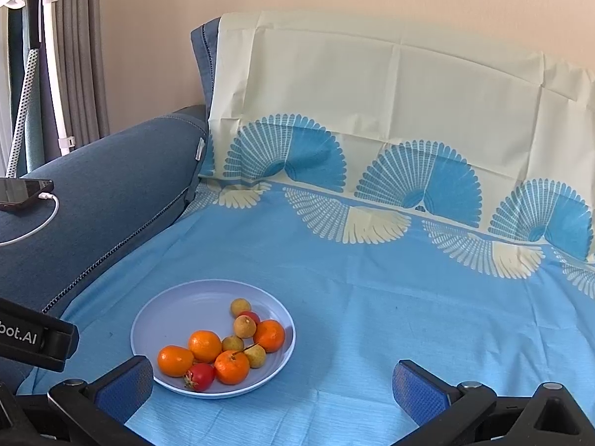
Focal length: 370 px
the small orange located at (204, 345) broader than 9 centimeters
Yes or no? no
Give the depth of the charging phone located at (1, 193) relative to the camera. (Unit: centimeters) approximately 40.2 centimeters
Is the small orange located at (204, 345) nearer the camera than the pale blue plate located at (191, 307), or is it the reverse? the small orange
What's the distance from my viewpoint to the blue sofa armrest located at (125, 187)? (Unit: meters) approximately 0.566 meters
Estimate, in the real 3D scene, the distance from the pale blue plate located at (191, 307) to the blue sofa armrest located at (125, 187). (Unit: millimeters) approximately 245 millimeters
